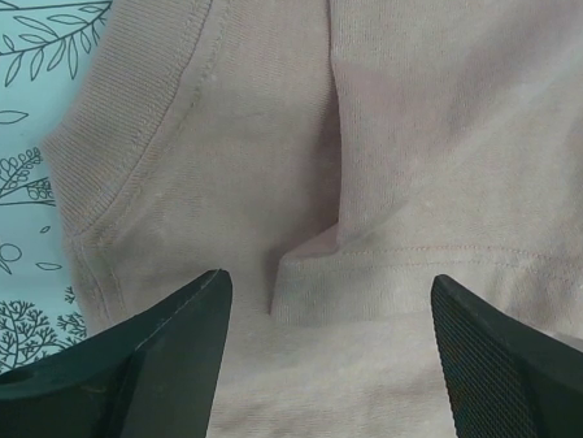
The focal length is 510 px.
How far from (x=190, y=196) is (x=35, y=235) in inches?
1.77

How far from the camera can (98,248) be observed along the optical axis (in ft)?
0.499

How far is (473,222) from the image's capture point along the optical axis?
0.574ft

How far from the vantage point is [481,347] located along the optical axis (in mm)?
95

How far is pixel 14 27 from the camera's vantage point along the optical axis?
0.130 metres

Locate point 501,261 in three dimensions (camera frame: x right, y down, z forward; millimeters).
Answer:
(78, 16, 183)

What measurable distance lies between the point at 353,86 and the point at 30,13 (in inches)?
3.32

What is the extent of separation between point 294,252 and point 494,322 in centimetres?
7.4

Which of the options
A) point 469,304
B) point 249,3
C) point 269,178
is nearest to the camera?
point 469,304

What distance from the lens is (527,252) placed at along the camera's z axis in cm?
18.3

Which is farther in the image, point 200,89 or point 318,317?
point 318,317

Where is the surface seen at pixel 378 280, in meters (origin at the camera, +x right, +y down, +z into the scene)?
(0.029, 0.020, 0.169)

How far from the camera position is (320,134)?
0.154 meters

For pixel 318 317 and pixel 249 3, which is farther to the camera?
pixel 318 317

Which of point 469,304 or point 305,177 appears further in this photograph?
point 305,177

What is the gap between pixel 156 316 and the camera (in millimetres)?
108

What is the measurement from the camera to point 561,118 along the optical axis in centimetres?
16.6

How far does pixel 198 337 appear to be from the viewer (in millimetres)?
119

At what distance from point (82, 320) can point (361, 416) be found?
0.107 meters

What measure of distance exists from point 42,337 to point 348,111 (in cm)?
11.8

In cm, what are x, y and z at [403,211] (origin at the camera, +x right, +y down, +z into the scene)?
(3.6, -0.3, 16.4)

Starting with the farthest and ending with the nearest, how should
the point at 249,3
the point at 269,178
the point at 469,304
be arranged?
1. the point at 269,178
2. the point at 249,3
3. the point at 469,304

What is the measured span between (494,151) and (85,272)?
13.4 cm
